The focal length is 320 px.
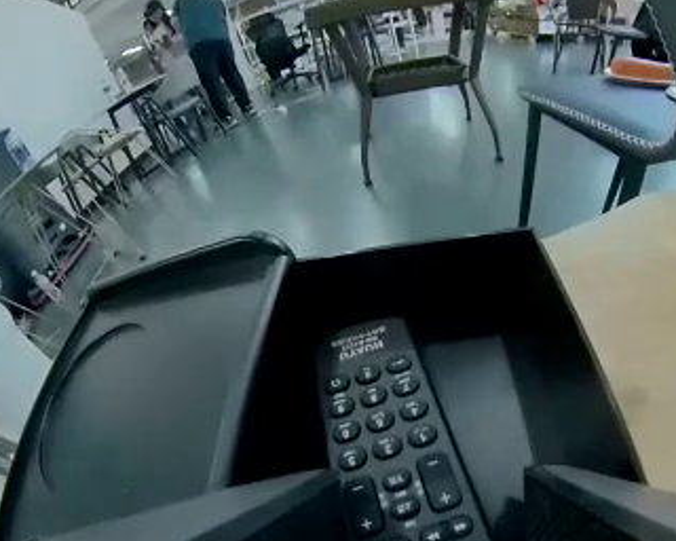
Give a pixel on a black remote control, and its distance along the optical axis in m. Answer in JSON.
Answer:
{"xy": [381, 425], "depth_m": 0.110}

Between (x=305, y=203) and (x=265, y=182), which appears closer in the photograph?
(x=305, y=203)

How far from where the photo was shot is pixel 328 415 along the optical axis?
0.396ft

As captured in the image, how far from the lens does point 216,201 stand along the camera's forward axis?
1742 mm

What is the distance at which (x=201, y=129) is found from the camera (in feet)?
10.39

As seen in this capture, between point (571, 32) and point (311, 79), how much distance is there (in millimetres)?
2982

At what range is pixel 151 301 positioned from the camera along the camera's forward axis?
0.14 m

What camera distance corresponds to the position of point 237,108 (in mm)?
3307

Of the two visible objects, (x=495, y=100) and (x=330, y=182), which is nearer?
(x=330, y=182)

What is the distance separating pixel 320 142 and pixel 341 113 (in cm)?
54.2

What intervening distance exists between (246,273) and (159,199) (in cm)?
246.0

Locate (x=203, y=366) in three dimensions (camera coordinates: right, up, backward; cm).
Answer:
(-4.6, -3.1, -10.5)

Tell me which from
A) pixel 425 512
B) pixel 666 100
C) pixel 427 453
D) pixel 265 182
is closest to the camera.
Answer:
pixel 425 512

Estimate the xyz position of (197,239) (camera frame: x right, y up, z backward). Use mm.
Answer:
(-635, 144, -1483)

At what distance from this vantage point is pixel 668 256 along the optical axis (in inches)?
5.33

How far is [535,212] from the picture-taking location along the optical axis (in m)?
0.86

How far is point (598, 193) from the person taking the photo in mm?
831

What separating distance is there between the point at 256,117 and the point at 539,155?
2.71m

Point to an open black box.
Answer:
(129, 402)
